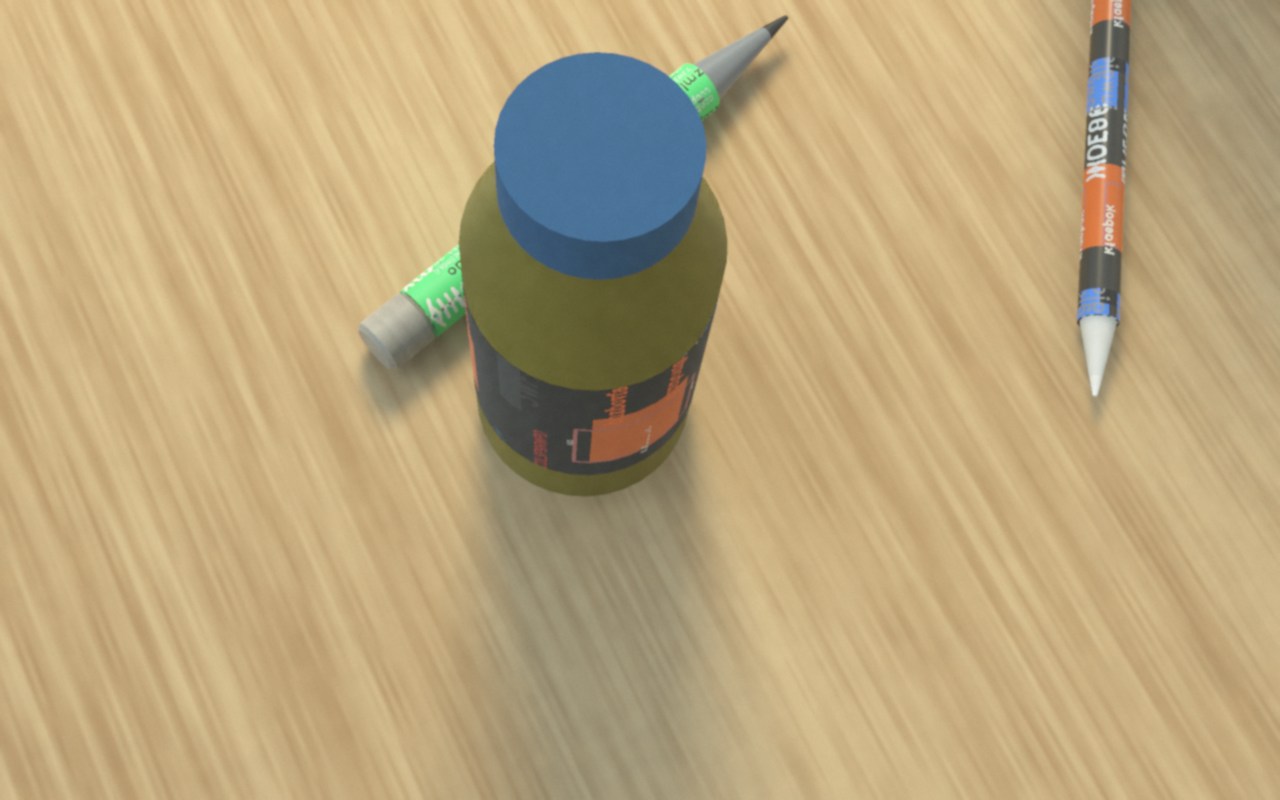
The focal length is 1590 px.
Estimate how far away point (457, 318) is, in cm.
32.0
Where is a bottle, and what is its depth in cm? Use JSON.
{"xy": [591, 273], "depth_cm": 22.9}
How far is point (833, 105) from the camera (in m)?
0.348
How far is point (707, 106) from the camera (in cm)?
33.6
